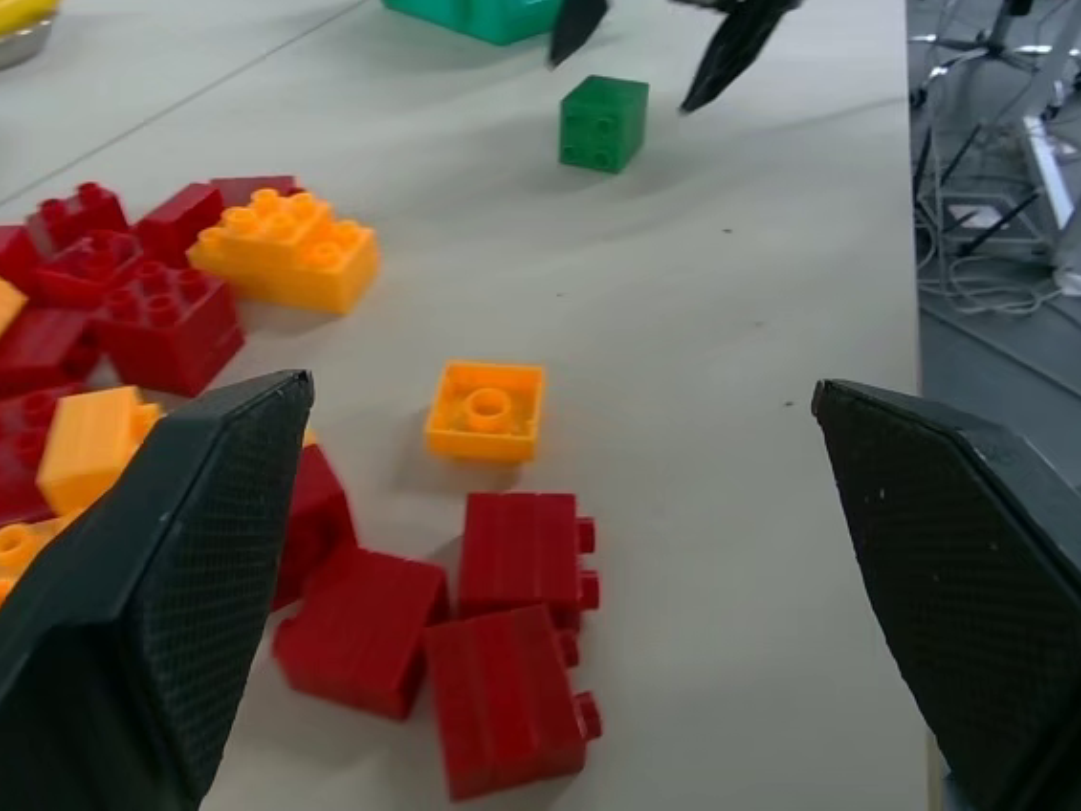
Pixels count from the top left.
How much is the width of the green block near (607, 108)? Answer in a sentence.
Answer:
The green block near (607, 108) is roughly 4.1 cm across.
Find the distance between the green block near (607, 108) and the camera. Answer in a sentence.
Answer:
The range from the camera to the green block near (607, 108) is 34.5 cm.
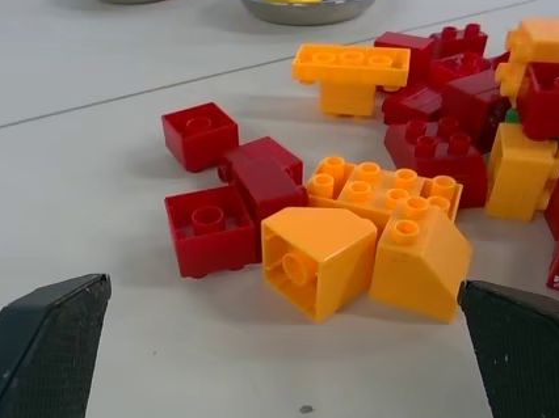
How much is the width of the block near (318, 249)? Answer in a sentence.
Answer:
The block near (318, 249) is roughly 3.9 cm across.
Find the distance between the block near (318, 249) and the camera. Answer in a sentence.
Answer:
The range from the camera to the block near (318, 249) is 17.2 cm.
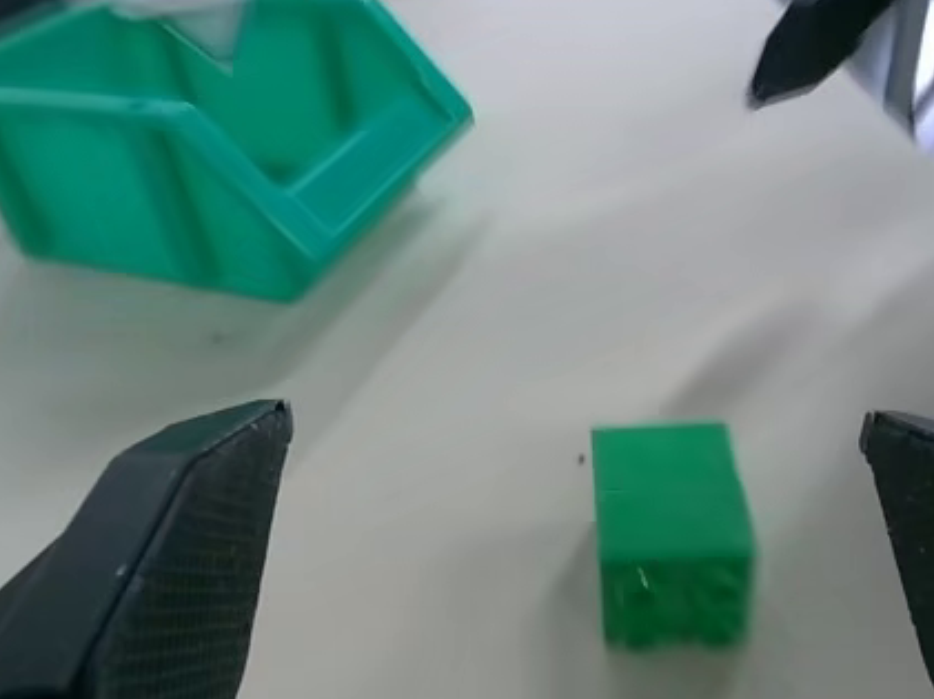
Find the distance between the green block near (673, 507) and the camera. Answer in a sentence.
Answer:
The range from the camera to the green block near (673, 507) is 18.3 cm.
